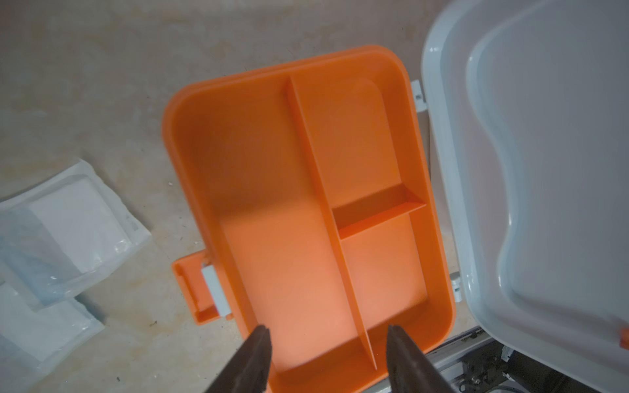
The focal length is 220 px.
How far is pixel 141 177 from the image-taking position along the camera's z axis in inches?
8.85

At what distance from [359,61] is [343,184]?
7.4 centimetres

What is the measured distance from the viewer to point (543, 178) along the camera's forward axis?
0.417ft

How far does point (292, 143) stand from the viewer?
0.488ft

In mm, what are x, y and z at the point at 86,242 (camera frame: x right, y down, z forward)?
(-232, 31, 216)

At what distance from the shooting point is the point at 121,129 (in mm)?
217

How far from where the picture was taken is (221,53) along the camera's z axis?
23.2 cm

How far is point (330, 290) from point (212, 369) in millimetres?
203

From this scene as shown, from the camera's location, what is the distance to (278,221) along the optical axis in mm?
154

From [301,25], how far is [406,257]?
0.260 m

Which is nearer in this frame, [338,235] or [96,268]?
[338,235]

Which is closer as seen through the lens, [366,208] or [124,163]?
[366,208]

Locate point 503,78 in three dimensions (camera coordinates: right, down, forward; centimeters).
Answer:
(10.4, -7.0, 12.6)

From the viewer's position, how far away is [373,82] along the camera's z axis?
0.513ft

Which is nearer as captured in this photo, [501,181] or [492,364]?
[501,181]

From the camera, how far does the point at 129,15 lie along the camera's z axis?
20.9 cm

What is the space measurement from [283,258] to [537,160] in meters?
0.166

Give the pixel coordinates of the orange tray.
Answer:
(272,170)
